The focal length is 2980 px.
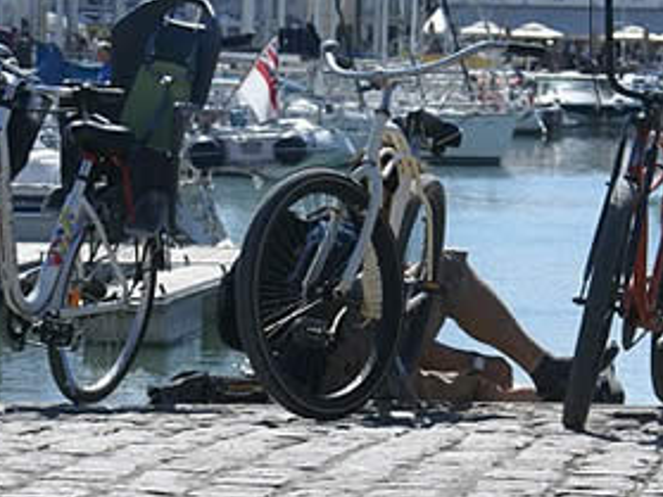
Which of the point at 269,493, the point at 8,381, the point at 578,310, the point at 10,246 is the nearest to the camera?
the point at 269,493

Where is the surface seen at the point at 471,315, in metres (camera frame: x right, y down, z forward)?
(0.50, 0.24, 10.58)

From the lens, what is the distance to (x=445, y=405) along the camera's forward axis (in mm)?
9965

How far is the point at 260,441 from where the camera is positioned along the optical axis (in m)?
8.57

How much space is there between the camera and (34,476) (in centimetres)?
758

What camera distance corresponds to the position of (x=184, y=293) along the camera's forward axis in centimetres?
2540

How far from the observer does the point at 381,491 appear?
23.9 ft

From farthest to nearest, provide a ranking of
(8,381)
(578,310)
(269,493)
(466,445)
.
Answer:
(578,310) → (8,381) → (466,445) → (269,493)

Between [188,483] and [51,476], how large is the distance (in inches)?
16.2

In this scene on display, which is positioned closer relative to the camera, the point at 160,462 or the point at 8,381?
the point at 160,462

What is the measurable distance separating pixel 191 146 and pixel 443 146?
22797mm

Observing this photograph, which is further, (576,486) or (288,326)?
(288,326)

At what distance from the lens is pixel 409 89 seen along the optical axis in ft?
210

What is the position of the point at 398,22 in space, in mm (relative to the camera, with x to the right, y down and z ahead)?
(1735, -5885, 77753)

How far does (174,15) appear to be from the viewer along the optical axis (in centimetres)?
1161

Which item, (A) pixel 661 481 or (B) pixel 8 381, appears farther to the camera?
(B) pixel 8 381

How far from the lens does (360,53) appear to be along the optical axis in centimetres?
6947

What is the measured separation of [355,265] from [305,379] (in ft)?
1.30

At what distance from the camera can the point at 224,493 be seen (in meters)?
7.21

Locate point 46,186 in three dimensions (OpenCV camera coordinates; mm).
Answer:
(-2753, -597, 28989)

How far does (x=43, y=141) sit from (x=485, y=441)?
87.5ft

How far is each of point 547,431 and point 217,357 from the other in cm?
1639

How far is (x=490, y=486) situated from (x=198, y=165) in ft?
91.7
